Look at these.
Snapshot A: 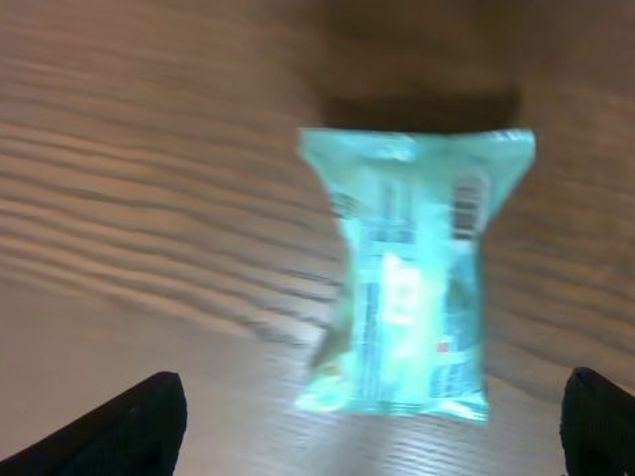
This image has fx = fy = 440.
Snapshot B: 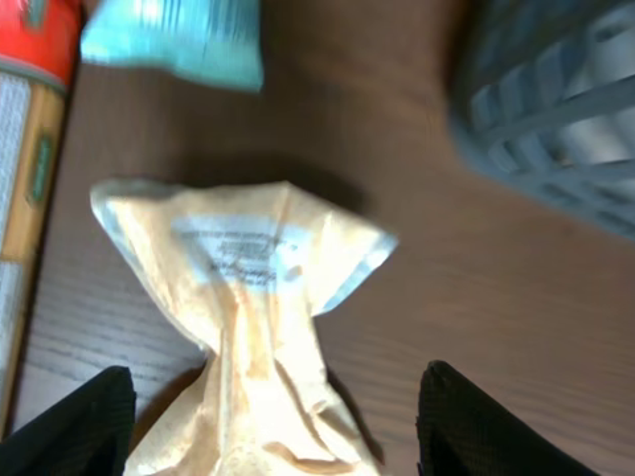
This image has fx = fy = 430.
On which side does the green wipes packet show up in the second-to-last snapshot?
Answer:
right
